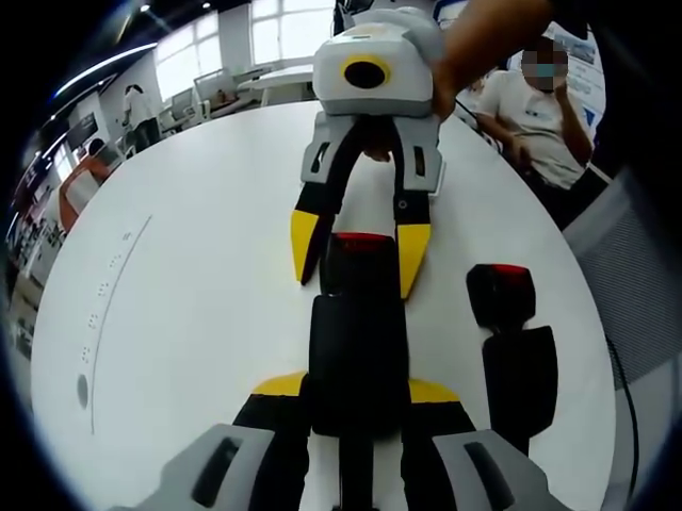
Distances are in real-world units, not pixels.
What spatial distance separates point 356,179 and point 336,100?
0.377 ft

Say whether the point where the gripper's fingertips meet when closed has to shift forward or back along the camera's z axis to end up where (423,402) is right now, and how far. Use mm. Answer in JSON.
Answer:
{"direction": "back", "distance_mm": 34}

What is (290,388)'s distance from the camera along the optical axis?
89mm

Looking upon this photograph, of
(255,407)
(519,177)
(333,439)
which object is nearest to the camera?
(255,407)

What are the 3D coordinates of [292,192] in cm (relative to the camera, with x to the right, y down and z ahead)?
(-6.2, -8.7, 21.8)

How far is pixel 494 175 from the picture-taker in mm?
272

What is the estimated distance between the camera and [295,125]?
346mm

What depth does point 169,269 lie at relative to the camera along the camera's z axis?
0.161m

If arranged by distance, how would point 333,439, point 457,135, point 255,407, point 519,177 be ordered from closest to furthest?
point 255,407 → point 333,439 → point 519,177 → point 457,135

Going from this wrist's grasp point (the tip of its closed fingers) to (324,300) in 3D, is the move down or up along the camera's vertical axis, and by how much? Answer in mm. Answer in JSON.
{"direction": "up", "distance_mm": 45}

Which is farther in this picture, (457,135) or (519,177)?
(457,135)

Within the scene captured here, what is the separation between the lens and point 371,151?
0.174 m

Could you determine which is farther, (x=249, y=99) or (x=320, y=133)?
(x=249, y=99)

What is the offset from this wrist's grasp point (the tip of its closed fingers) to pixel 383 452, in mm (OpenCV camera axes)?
(14, 41, -18)

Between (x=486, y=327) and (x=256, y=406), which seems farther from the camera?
(x=486, y=327)

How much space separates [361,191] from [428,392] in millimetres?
193

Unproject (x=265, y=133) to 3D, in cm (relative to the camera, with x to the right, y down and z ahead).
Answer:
(-15.5, -25.6, 32.7)

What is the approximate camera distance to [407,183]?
0.438 feet

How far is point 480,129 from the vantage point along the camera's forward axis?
2.434ft

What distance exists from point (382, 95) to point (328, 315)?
140 mm

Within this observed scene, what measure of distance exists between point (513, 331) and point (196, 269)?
248mm

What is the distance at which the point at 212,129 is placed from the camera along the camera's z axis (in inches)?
15.35

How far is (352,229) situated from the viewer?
0.620 feet

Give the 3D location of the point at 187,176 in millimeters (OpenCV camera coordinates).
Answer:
(-257, -155, 257)

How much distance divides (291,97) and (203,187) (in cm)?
225.1

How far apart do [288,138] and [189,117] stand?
2.922 metres

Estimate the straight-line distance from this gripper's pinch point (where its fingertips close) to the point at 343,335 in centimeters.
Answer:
3.1
